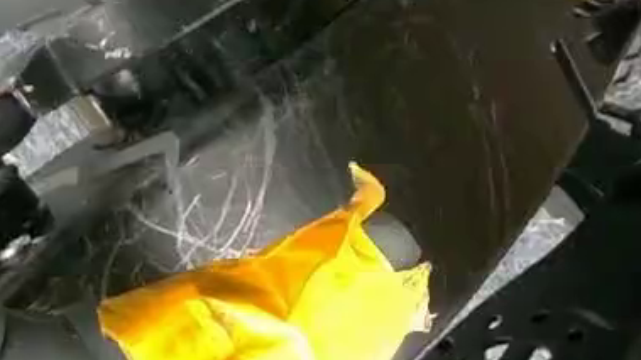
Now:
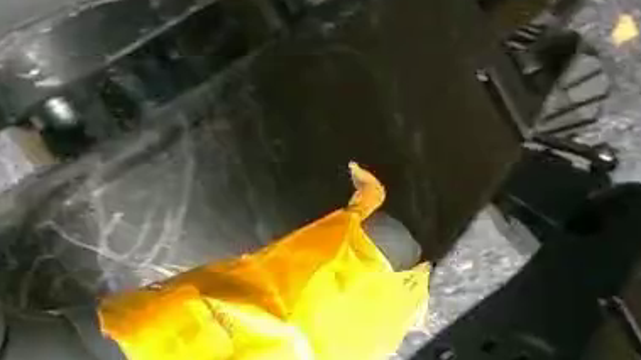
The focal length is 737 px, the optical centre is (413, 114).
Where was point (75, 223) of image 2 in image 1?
[153, 206]
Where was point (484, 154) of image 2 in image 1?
[557, 126]
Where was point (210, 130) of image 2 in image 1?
[291, 107]
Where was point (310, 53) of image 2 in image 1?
[389, 23]
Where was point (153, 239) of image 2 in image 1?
[232, 222]
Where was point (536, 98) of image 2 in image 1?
[603, 68]
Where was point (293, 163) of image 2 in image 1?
[373, 141]
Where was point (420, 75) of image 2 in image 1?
[495, 45]
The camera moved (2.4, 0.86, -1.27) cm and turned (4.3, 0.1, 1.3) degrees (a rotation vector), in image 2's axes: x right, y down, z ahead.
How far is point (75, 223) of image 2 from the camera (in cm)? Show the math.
Match in image 1: (153, 206)
Lens distortion: small
With the camera's turn undone = (153, 206) rotated by (-4.3, -0.1, -1.3) degrees = (151, 269)
Parallax in x = 151 - 75 = 76 px
Pixels from centre = 151 - 413 = -262 px
Depth = (focal length * move right - pixels from centre * move ahead) / parallax = (737 * 2.4 - (-262) * (-1.27)) / 76 = (1768.8 - 332.74) / 76 = 1436.06 / 76 = 18.9 cm
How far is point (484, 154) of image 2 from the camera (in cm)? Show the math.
Match in image 1: (557, 126)
Lens distortion: small
With the camera's turn undone = (557, 126) rotated by (-4.3, -0.1, -1.3) degrees = (557, 178)
Parallax in x = 557 - 484 = 73 px
Pixels from centre = 557 - 413 = 144 px
Depth = (focal length * move right - pixels from centre * move ahead) / parallax = (737 * 2.4 - 144 * (-1.27)) / 73 = (1768.8 - (-182.88)) / 73 = 1951.68 / 73 = 26.7 cm
